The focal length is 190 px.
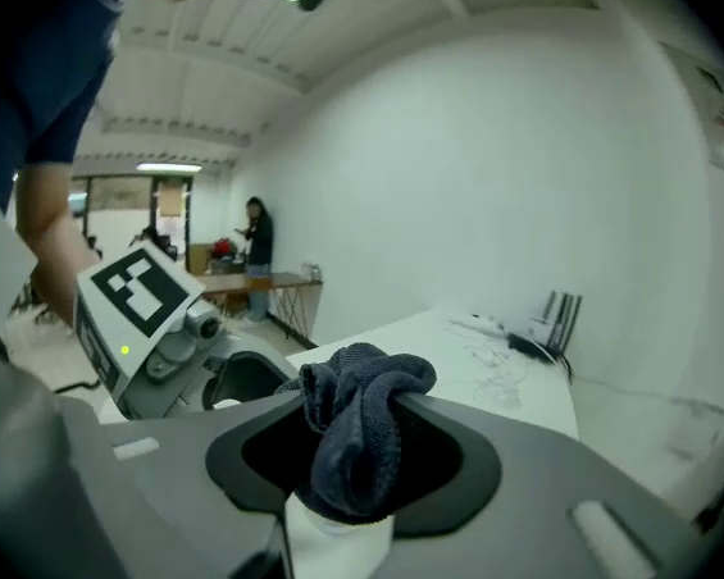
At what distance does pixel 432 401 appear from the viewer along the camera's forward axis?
8.4 centimetres

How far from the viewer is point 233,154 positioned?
3.051 m

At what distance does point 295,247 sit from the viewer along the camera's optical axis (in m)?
1.780

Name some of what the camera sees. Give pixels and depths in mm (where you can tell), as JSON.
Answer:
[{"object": "bunched dark blue cloth", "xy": [356, 424]}, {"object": "person", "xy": [256, 254], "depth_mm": 2000}]

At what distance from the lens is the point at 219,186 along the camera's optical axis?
3.397m

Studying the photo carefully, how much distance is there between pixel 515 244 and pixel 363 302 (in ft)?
3.048

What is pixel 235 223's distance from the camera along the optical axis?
308.9cm

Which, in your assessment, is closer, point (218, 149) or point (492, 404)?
point (492, 404)

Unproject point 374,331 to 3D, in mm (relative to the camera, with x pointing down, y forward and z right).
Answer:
(137, 626, 42)

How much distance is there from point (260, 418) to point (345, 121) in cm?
180.6

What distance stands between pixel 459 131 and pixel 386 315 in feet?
3.634

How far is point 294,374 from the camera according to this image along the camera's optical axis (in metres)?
0.167

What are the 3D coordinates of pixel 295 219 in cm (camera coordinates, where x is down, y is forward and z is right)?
(-67.7, 174.9, -63.8)

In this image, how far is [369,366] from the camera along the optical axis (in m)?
0.104

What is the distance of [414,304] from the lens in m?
1.049

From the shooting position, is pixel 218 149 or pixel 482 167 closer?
pixel 482 167

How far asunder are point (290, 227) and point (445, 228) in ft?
4.907

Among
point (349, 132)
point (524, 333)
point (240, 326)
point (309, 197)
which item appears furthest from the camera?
point (240, 326)
